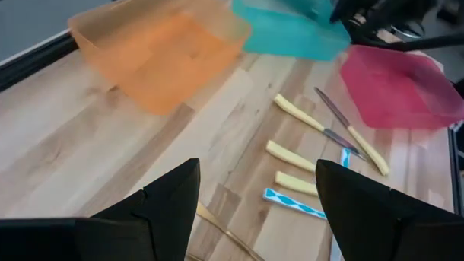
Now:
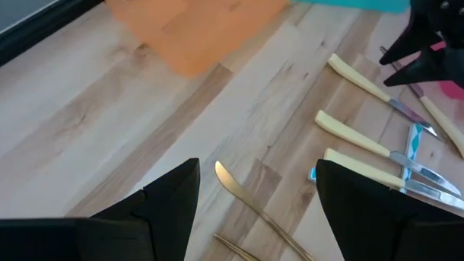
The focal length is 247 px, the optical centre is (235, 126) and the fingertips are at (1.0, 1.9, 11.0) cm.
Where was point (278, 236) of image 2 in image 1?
[241, 250]
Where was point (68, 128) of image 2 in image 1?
[41, 164]
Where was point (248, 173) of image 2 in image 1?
[212, 196]
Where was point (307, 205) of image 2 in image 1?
[263, 221]
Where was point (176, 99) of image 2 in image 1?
[145, 134]
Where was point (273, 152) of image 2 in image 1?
[233, 177]
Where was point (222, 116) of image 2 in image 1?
[187, 148]
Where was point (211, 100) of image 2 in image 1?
[177, 135]
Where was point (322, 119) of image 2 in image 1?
[272, 147]
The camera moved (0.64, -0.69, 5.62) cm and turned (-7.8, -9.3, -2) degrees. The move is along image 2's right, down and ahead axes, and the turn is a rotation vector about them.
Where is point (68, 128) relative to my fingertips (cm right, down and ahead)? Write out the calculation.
In image 1: (41, 164)
Lens distortion: small
With the camera's turn undone = (41, 164) rotated by (7.8, 9.3, 2) degrees = (100, 123)
Shift in x = 100 - 68 = 32 px
Pixels from centre = 100 - 235 = -135 px
Depth = (focal length * move right - pixels from centre * move ahead) / shift = (247 * 0.64 - (-135) * 5.62) / 32 = (158.08 - (-758.7)) / 32 = 916.78 / 32 = 28.6 cm
Right of the camera: about -19.6 cm
Down from the camera: about 0.2 cm
Offset = (right, down, depth) - fingertips = (-19.6, 0.2, 28.6) - (1.0, 1.9, 11.0) = (-20.6, -1.7, 17.6) cm
If I closed now, would that point be between the fingertips? no
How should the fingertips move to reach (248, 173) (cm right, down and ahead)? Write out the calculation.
In image 1: (212, 196)
Lens distortion: small
With the camera's turn undone = (212, 196) rotated by (7.8, 9.3, 2) degrees = (251, 161)
Shift in y = 161 - 173 = -12 px
Pixels from centre = 161 - 126 = 35 px
Depth = (focal length * move down - pixels from centre * move ahead) / shift = (247 * (-0.69) - 35 * 5.62) / (-12) = (-170.43 - 196.7) / (-12) = -367.13 / (-12) = 30.6 cm
Right of the camera = (x - centre x) * depth / focal length = (248 - 235) * 30.6 / 247 = 1.6 cm
Down from the camera = (y - centre y) * depth / focal length = (173 - 126) * 30.6 / 247 = 5.8 cm
Offset = (right, down, depth) - fingertips = (1.6, 5.8, 30.6) - (1.0, 1.9, 11.0) = (0.6, 3.9, 19.6) cm
If I closed now, would that point be between the fingertips? no
